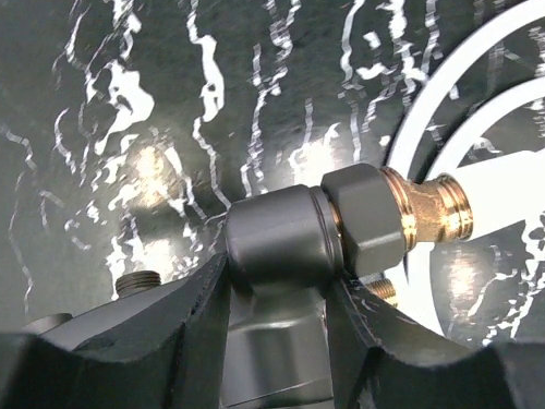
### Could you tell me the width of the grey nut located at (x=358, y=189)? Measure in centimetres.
The grey nut located at (x=358, y=189) is roughly 1.6 centimeters across.

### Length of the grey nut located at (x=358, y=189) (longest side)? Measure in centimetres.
From one end to the other, the grey nut located at (x=358, y=189) is roughly 2.9 centimeters.

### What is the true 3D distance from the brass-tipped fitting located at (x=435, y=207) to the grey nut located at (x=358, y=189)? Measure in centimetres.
The 3D distance between the brass-tipped fitting located at (x=435, y=207) and the grey nut located at (x=358, y=189) comes to 2.5 centimeters.

